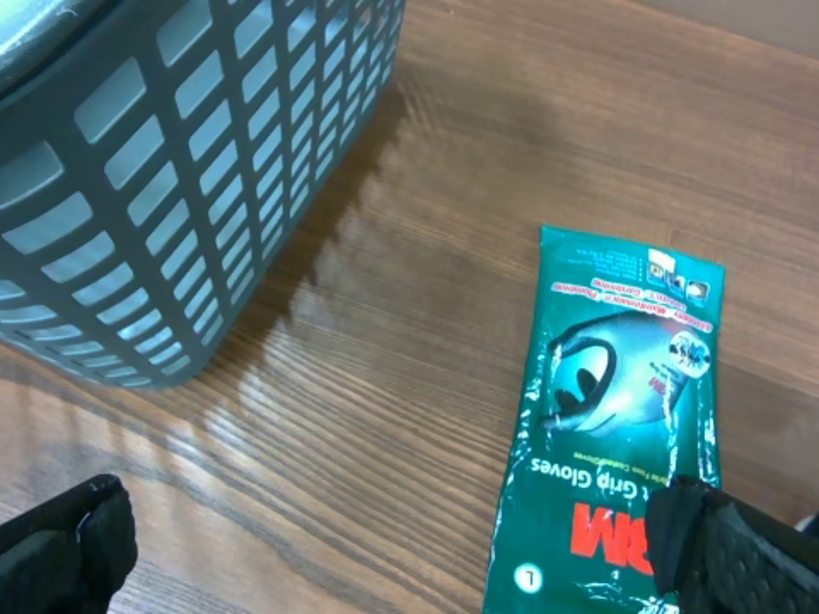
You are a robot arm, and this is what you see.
How far is the teal packet seen at x=615, y=425 beyond where the jaws currently end, along the gripper axis? No need to be exact.

Approx. 8 inches.

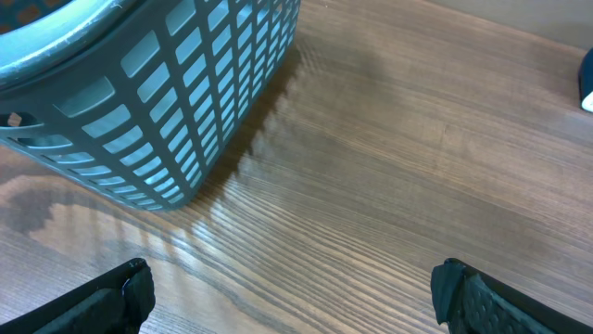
How far is the basket seen at x=126, y=101 beyond where the jaws currently end, along the gripper axis? No need to be exact.

Approx. 4 inches.

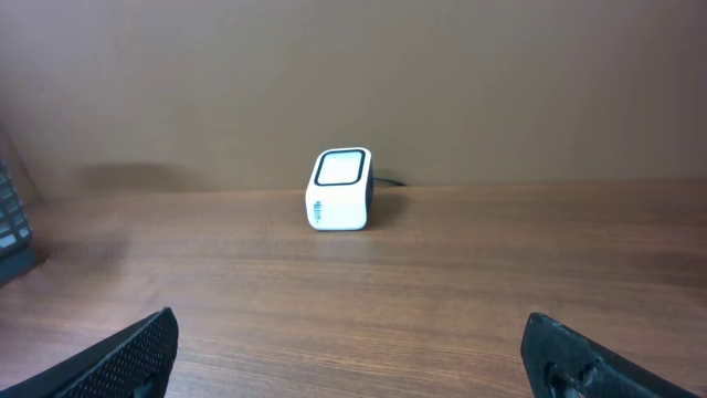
How far is the white barcode scanner seen at x=339, y=189 beyond where the jaws currently end, along the gripper axis? No need to be exact.

Approx. 16 inches.

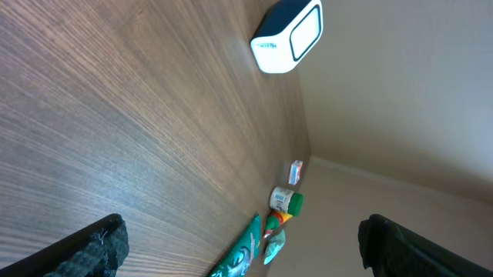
How far is the white barcode scanner seen at x=288, y=33 beyond where the jaws currently end, along the gripper axis? No need to be exact.

Approx. 14 inches.

